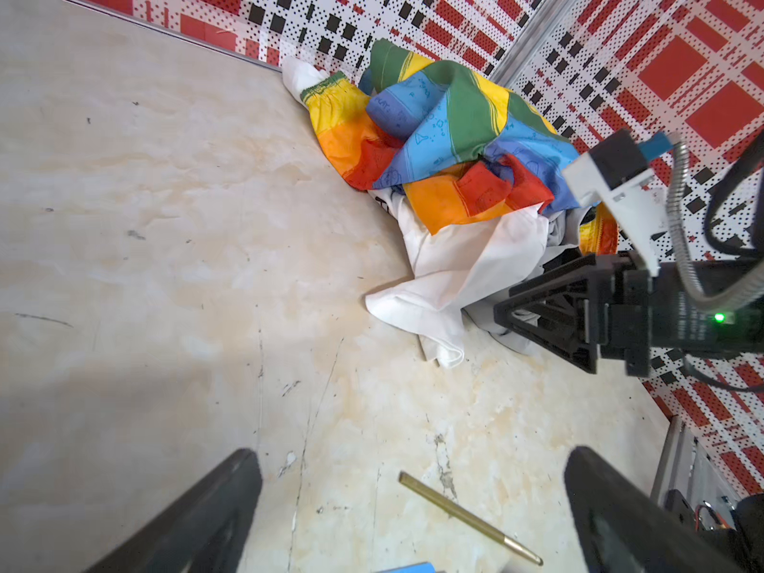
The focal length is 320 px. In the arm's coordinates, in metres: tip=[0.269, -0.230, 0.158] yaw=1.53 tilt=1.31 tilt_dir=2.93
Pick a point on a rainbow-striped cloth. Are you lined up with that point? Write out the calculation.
Rainbow-striped cloth: at (449, 140)
Spot straight below the gripper: (275, 553)
Gap right in the image ≈ 0.062 m
Gap up in the image ≈ 0.333 m
Image right, in the arm's axes = (cos(yaw), sin(yaw)) = (cos(1.53), sin(1.53)) = (0.041, 0.999)
Image up, in the arm's axes = (-sin(yaw), cos(yaw)) = (-0.999, 0.041)
Move = gap right × image right + gap up × image up = 0.062 × (0.041, 0.999) + 0.333 × (-0.999, 0.041) = (-0.330, 0.076) m
New position = tip + move = (0.269, -0.230) + (-0.330, 0.076) = (-0.061, -0.154) m
Distance to move = √((-0.330)² + 0.076²) = 0.339 m
Lined up (within 0.02 m)? 0.339 ≥ 0.02, so no
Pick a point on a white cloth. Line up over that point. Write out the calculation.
White cloth: at (468, 261)
Spot straight below the gripper: (275, 553)
Gap right in the image ≈ 0.118 m
Gap up in the image ≈ 0.230 m
Image right, in the arm's axes = (cos(yaw), sin(yaw)) = (cos(1.53), sin(1.53)) = (0.041, 0.999)
Image up, in the arm's axes = (-sin(yaw), cos(yaw)) = (-0.999, 0.041)
Move = gap right × image right + gap up × image up = 0.118 × (0.041, 0.999) + 0.230 × (-0.999, 0.041) = (-0.225, 0.127) m
New position = tip + move = (0.269, -0.230) + (-0.225, 0.127) = (0.044, -0.103) m
Distance to move = √((-0.225)² + 0.127²) = 0.258 m
Lined up already (within 0.02 m)? 0.258 ≥ 0.02, so no
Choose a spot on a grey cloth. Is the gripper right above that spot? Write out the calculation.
Grey cloth: at (563, 237)
Spot straight below the gripper: (275, 553)
Gap right in the image ≈ 0.237 m
Gap up in the image ≈ 0.290 m
Image right, in the arm's axes = (cos(yaw), sin(yaw)) = (cos(1.53), sin(1.53)) = (0.041, 0.999)
Image up, in the arm's axes = (-sin(yaw), cos(yaw)) = (-0.999, 0.041)
Move = gap right × image right + gap up × image up = 0.237 × (0.041, 0.999) + 0.290 × (-0.999, 0.041) = (-0.280, 0.249) m
New position = tip + move = (0.269, -0.230) + (-0.280, 0.249) = (-0.011, 0.019) m
Distance to move = √((-0.280)² + 0.249²) = 0.375 m
Lined up (within 0.02 m)? 0.375 ≥ 0.02, so no
